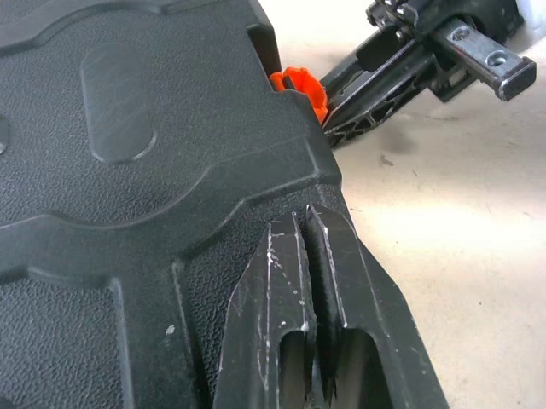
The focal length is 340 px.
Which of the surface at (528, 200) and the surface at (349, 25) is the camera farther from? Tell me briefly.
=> I'd go with the surface at (349, 25).
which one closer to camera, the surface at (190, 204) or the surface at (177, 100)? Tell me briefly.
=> Pretty sure it's the surface at (190, 204).
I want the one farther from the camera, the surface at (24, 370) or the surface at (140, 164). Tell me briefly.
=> It's the surface at (140, 164).
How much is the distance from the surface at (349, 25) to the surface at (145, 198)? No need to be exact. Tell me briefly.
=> approx 18 cm
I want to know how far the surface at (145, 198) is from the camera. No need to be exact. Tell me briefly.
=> The surface at (145, 198) sits about 11 cm away.
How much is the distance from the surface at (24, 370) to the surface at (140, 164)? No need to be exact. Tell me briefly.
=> ~6 cm
